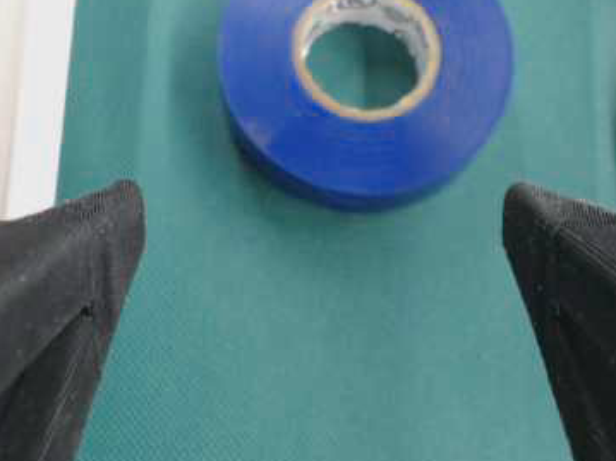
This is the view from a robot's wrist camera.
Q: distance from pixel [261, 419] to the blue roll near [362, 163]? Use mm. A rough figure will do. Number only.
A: 65
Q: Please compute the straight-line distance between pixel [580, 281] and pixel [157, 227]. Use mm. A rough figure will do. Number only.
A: 156
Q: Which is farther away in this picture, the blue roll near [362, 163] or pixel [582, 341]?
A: blue roll near [362, 163]
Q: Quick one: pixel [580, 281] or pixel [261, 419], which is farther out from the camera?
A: pixel [261, 419]
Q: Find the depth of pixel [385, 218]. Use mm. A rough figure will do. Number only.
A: 276
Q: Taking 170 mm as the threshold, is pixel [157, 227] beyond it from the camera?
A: yep
